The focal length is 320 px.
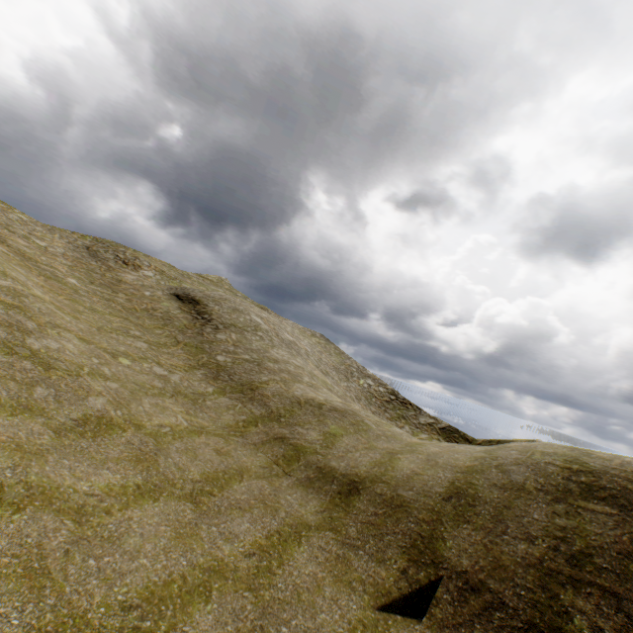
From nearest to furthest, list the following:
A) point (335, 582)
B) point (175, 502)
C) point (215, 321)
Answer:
point (335, 582) → point (175, 502) → point (215, 321)

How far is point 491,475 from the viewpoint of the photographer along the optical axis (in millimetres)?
12164

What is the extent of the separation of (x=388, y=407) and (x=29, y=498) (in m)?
34.8

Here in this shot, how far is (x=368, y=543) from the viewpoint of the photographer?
31.0ft

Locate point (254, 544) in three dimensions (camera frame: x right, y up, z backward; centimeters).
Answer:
(-170, -626, -869)

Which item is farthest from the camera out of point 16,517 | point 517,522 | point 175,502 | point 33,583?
point 517,522

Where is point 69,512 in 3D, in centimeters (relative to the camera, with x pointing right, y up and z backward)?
(-559, -445, -717)

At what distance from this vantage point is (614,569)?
337 inches

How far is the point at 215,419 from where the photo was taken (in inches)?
584

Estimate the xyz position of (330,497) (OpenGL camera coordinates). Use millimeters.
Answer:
(524, -6599, -11570)

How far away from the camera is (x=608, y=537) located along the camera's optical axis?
9.33 meters

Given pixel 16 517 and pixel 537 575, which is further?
pixel 537 575

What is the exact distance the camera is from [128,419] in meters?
11.4

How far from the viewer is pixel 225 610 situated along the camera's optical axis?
22.4ft

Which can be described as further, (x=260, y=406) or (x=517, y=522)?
(x=260, y=406)

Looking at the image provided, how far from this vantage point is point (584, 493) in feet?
35.7

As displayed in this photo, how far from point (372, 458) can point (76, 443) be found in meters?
10.9

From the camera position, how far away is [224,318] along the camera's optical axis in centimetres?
2908

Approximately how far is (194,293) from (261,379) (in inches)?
689

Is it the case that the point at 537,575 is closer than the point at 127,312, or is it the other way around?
the point at 537,575

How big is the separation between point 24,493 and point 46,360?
19.8ft

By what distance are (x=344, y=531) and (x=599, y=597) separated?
258 inches

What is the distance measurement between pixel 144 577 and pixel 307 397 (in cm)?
1306
